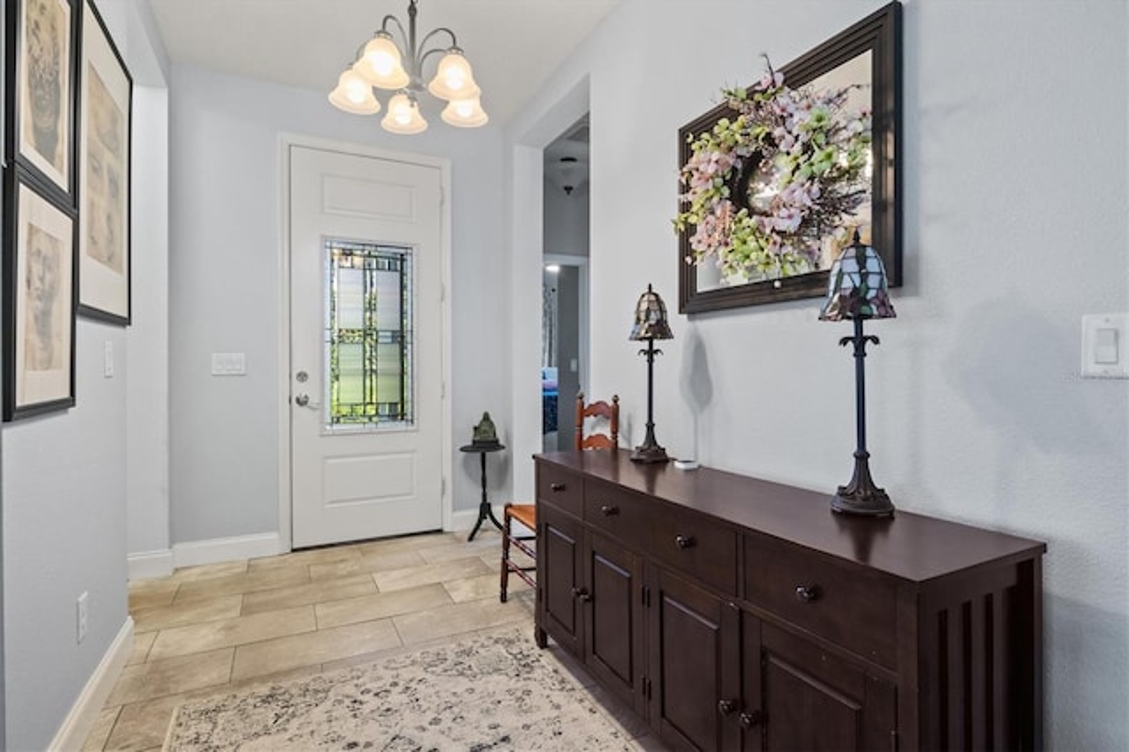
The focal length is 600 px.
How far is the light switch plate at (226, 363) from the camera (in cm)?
348.4
